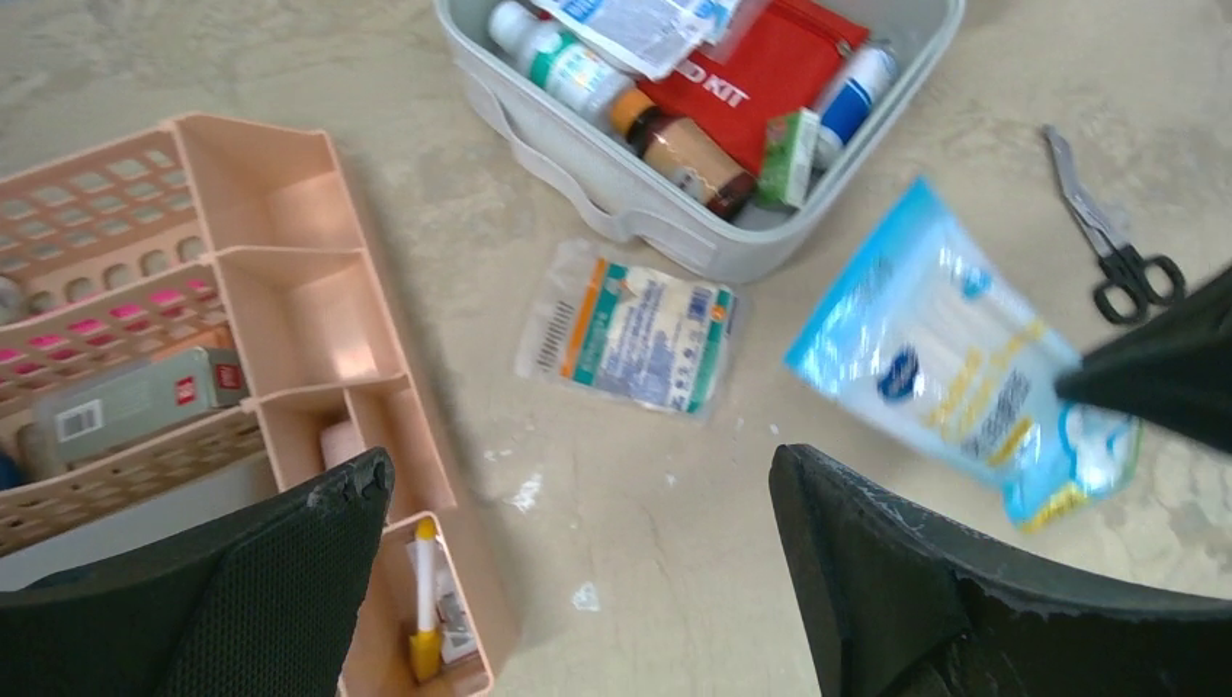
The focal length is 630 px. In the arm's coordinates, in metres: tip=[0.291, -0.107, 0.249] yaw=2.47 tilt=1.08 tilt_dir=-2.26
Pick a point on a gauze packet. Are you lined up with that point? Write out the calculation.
Gauze packet: at (632, 327)
Going straight down, the gripper lands at: (602, 492)
Error right in the image ≈ 0.018 m
Error up in the image ≈ 0.100 m
Image right, in the arm's axes = (cos(yaw), sin(yaw)) = (cos(2.47), sin(2.47)) = (-0.783, 0.622)
Image up, in the arm's axes = (-sin(yaw), cos(yaw)) = (-0.622, -0.783)
Move = error right × image right + error up × image up = 0.018 × (-0.783, 0.622) + 0.100 × (-0.622, -0.783) = (-0.076, -0.067) m
New position = tip + move = (0.291, -0.107) + (-0.076, -0.067) = (0.215, -0.174) m
Length of the move = √((-0.076)² + (-0.067)²) = 0.101 m
Lined up (within 0.02 m)? 0.101 ≥ 0.02, so no
